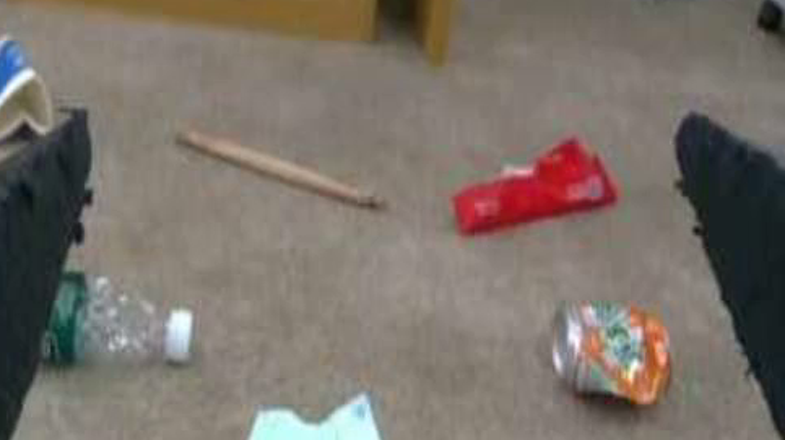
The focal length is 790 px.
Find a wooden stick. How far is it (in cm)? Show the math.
Location: (218, 146)
Edges: (179, 134), (382, 205)
Size in pixels = sqrt((382 - 179)^2 + (205 - 134)^2) = 215 px
Actual size: about 25.4 cm
Depth = focal length * actual size / size in pixels = 790 * 25.4 / 215 = 93.3 cm
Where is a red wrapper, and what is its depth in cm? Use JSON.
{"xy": [564, 184], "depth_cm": 92.9}
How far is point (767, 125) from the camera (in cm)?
125.0
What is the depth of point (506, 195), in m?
0.891
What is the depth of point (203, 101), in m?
1.050
